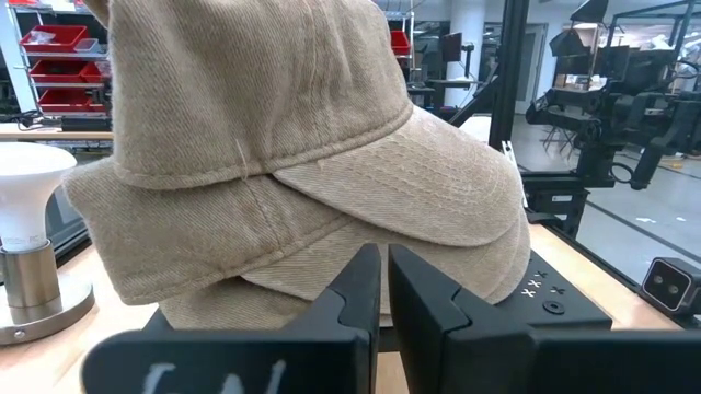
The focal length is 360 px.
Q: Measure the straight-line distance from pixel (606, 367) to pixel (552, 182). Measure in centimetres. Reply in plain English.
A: Pixel (552, 182) lies at a distance from pixel (606, 367) of about 86.5 cm.
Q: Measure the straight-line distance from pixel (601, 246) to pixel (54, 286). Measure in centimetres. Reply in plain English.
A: Pixel (54, 286) lies at a distance from pixel (601, 246) of about 276.5 cm.
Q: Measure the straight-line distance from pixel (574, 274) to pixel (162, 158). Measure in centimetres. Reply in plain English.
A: Pixel (162, 158) lies at a distance from pixel (574, 274) of about 51.2 cm.
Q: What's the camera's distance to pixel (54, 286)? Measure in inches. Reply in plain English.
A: Pixel (54, 286) appears at a camera distance of 14.7 in.
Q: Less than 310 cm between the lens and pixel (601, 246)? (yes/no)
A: yes
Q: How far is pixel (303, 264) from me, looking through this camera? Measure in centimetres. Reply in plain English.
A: The estimated depth of pixel (303, 264) from the camera is 12.6 cm.
